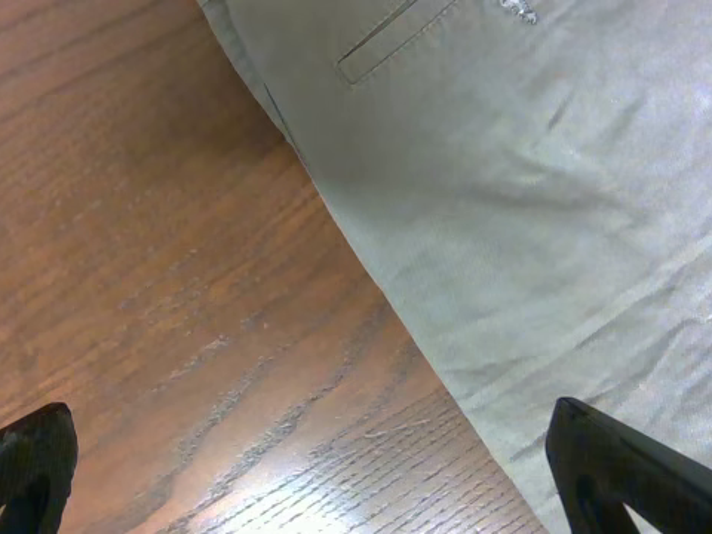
Q: Is the separation between the pocket slit at pixel [386, 36] and the tool tip below 0.3m?
A: Yes
